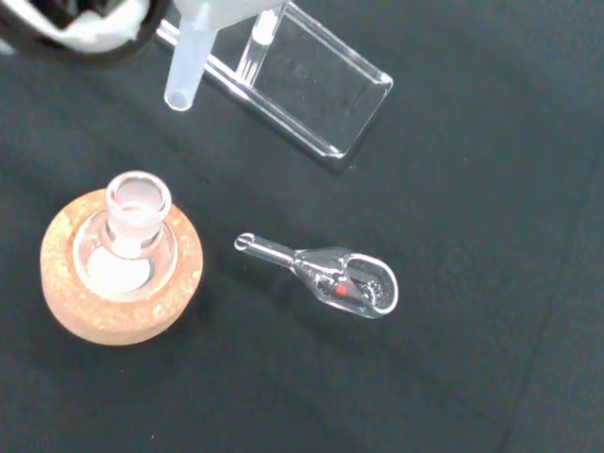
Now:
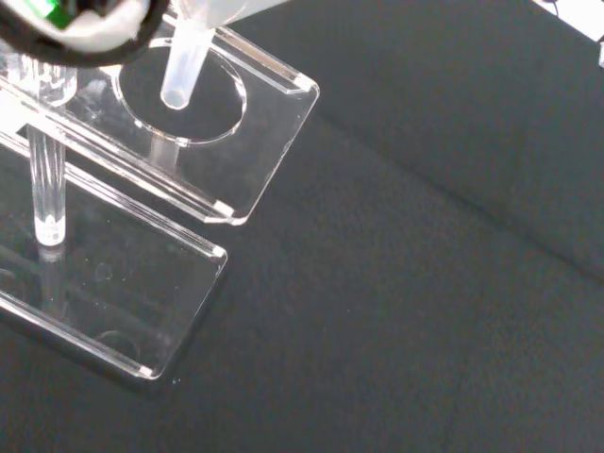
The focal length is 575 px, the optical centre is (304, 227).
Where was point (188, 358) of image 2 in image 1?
[361, 151]
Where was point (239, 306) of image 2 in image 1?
[400, 124]
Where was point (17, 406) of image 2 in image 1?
[239, 152]
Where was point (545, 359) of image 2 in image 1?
out of view
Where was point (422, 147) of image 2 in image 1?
[550, 38]
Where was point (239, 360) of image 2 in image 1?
[400, 163]
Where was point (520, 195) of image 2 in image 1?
out of view
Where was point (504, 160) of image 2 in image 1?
out of view
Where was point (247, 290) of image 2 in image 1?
[407, 114]
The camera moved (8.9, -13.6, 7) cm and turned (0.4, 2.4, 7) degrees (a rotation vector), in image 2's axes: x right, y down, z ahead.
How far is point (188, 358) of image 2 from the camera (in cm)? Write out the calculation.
Match in image 1: (361, 151)
Lens distortion: small
Corrected for the turn = (361, 151) rotated by (-0.4, -2.4, -7) degrees = (327, 150)
Shift in y = 150 - 358 = -208 px
Pixels from centre = 150 - 227 = -77 px
Depth = (focal length * move down - pixels from centre * move ahead) / shift = (575 * (-13.6) - (-77) * 7) / (-208) = (-7820 - (-539)) / (-208) = -7281 / (-208) = 35.0 cm
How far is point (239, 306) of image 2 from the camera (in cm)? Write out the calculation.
Match in image 1: (400, 124)
Lens distortion: small
Corrected for the turn = (400, 124) rotated by (-0.4, -2.4, -7) degrees = (362, 119)
Shift in y = 119 - 306 = -187 px
Pixels from centre = 119 - 227 = -108 px
Depth = (focal length * move down - pixels from centre * move ahead) / shift = (575 * (-13.6) - (-108) * 7) / (-187) = (-7820 - (-756)) / (-187) = -7064 / (-187) = 37.8 cm
